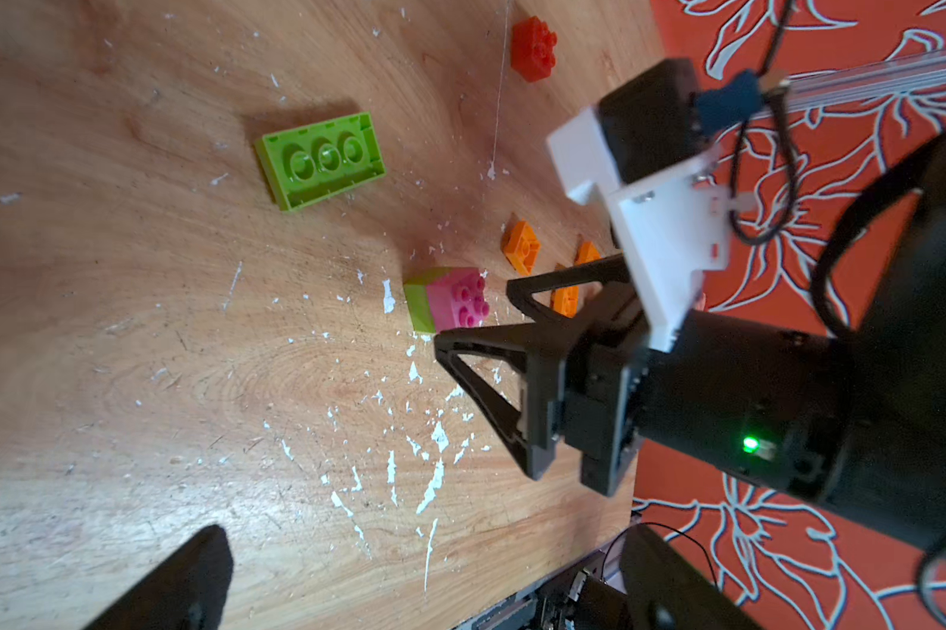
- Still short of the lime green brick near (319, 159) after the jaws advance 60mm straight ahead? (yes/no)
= yes
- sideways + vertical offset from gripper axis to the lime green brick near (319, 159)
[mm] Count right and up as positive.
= [-51, 65]
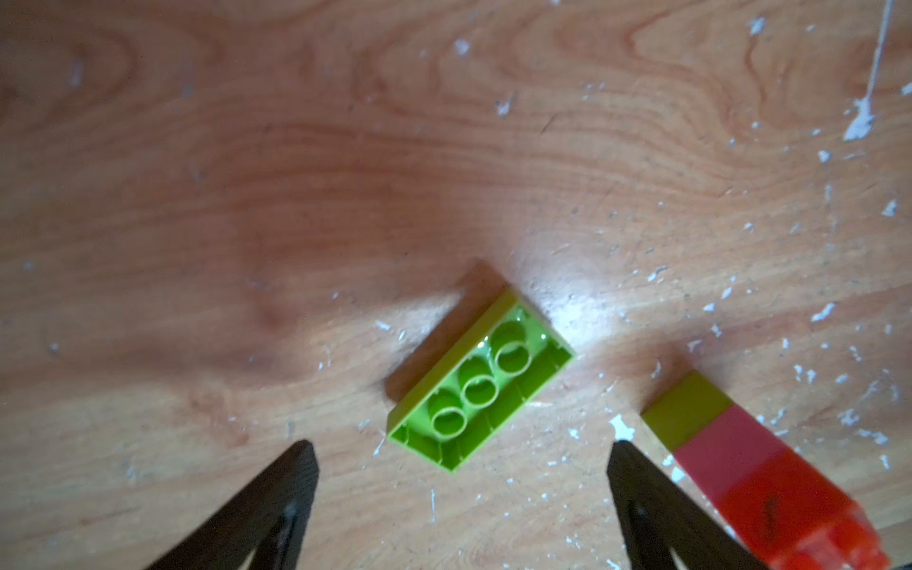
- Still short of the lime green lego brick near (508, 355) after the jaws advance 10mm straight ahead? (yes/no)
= yes
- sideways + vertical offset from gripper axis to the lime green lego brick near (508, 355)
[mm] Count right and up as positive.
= [17, 14]
